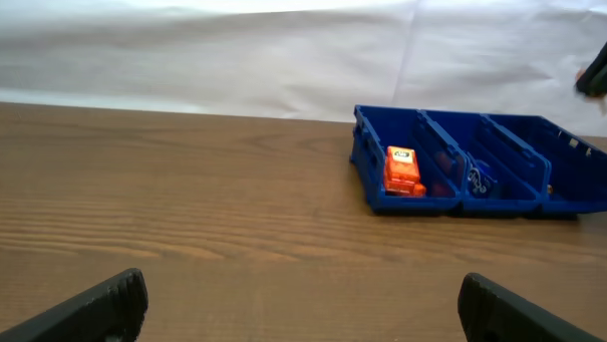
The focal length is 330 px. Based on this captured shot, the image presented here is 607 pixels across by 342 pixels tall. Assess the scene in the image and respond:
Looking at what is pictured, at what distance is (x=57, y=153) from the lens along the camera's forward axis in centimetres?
44.6

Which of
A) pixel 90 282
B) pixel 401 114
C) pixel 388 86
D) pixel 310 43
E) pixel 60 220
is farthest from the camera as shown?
pixel 388 86

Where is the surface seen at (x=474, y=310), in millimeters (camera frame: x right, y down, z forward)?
(44, 36, 84)

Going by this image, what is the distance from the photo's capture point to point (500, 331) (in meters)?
0.07

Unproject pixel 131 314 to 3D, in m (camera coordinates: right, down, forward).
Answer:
(-0.050, 0.042, 0.093)

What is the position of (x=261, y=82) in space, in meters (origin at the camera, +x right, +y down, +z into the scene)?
(-0.075, -0.157, 0.579)

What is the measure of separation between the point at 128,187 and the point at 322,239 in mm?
248

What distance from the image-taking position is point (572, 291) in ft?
1.06

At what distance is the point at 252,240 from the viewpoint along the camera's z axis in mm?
342

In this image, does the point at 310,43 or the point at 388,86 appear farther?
the point at 388,86

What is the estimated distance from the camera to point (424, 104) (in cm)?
61.7

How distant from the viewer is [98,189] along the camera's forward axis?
0.39 metres

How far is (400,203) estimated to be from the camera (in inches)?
14.77

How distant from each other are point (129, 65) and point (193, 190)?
0.30m

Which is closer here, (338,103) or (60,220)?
(60,220)

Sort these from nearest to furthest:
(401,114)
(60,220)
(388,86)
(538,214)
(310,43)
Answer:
(60,220) → (538,214) → (401,114) → (310,43) → (388,86)

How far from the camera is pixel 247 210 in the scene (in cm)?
38.3

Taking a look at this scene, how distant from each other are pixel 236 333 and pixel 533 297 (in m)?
0.28

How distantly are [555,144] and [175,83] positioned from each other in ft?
2.00

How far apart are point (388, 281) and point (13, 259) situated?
0.35 metres

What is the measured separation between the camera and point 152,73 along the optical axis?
56.1 cm

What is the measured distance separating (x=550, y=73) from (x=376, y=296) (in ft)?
1.86

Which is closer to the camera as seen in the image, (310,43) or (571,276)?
(571,276)
